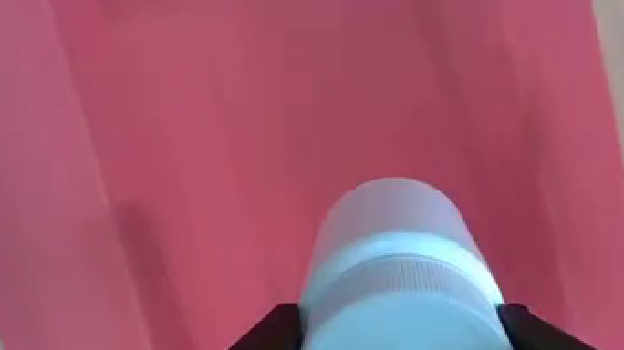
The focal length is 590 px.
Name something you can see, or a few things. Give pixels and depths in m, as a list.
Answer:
- white pill bottle [393, 245]: 0.099 m

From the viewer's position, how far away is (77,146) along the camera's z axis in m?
0.241

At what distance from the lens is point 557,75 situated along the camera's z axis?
8.29 inches

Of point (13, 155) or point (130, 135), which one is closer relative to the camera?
point (13, 155)

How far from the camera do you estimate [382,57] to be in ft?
0.727

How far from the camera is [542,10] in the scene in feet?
0.691

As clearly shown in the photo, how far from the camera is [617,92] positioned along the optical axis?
0.679 feet

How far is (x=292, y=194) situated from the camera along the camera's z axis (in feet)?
0.757

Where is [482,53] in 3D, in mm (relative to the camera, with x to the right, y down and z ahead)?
(62, -44, 215)

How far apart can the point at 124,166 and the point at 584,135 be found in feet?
0.579

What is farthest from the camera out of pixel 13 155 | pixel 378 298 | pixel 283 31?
pixel 283 31

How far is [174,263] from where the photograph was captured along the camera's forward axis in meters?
0.241

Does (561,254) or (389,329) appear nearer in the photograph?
(389,329)

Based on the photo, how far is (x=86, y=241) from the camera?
0.231m

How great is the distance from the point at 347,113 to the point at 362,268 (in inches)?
5.33

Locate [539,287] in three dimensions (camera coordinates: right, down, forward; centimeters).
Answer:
(8.6, 4.2, 21.6)

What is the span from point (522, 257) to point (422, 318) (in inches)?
5.79

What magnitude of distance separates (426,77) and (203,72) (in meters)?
0.085
